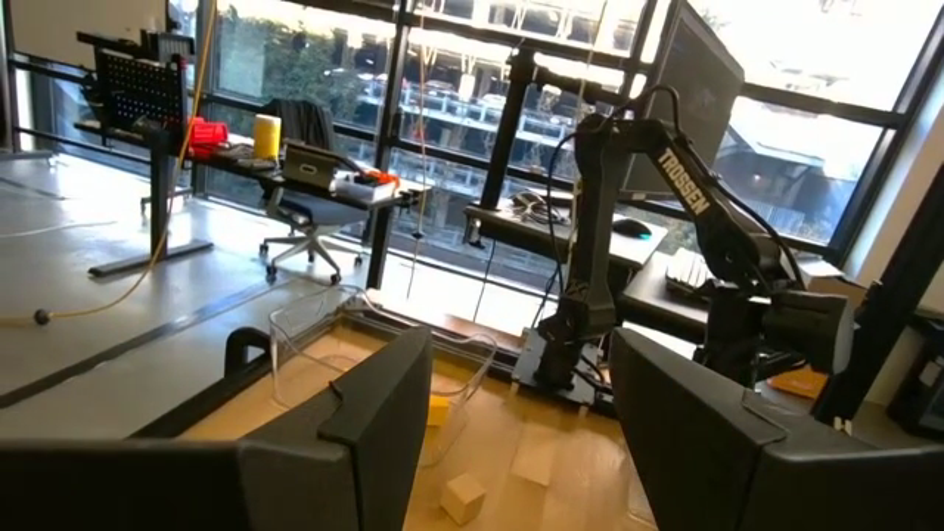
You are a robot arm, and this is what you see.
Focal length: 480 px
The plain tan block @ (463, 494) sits 47.9 centimetres from the camera.
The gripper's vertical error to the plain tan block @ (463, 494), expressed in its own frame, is 32.1 centimetres down.
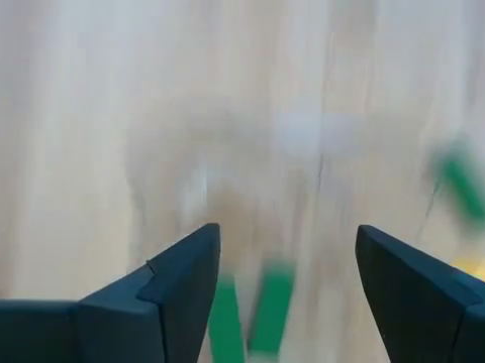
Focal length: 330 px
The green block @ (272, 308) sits 27.9 centimetres from the camera.
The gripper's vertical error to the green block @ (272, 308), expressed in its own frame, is 13.9 centimetres down.
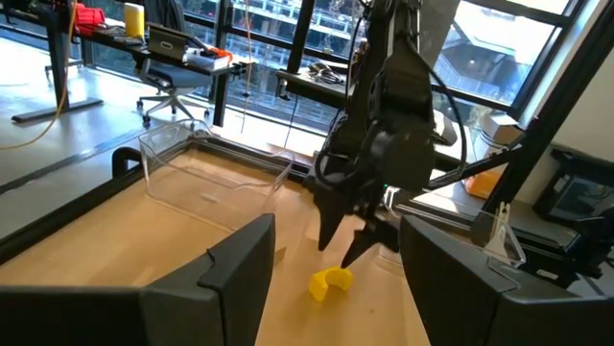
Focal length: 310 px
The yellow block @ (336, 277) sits 48.5 centimetres from the camera.
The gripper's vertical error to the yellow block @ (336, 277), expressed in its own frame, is 25.9 centimetres down.
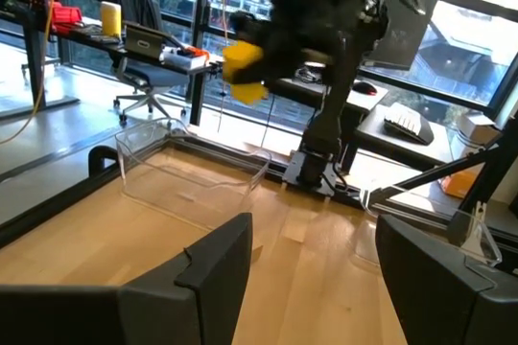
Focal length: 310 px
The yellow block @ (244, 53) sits 35.6 centimetres from the camera.
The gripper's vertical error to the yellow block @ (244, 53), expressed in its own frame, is 6.7 centimetres up.
